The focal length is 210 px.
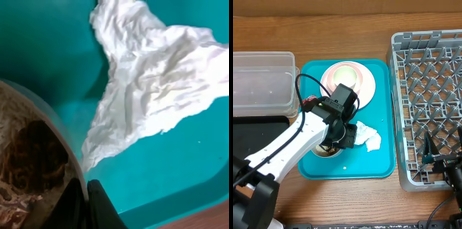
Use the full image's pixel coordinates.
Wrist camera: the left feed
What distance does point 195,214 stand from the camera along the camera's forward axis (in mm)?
222

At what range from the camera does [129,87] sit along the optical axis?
0.389 ft

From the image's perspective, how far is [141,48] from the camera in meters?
0.115

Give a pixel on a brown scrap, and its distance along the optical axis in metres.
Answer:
(31, 167), 0.105 metres

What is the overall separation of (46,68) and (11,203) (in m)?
0.078

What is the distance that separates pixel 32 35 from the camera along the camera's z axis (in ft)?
0.366

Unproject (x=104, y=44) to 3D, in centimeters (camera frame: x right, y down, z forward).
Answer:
(-0.6, -4.0, 12.0)

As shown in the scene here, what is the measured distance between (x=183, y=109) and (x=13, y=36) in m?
0.100

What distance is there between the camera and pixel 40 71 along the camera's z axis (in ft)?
0.392

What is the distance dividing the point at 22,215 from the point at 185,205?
0.143m

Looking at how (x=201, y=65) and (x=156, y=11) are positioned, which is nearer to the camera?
(x=201, y=65)

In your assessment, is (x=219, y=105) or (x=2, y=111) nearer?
(x=2, y=111)

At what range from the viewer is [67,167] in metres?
0.104

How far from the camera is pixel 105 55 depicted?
0.130m

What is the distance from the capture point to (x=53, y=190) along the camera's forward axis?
105mm

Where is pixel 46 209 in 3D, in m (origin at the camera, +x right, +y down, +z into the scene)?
(-0.036, 0.051, 0.106)

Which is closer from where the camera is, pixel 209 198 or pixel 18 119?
pixel 18 119

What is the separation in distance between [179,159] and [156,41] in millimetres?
110
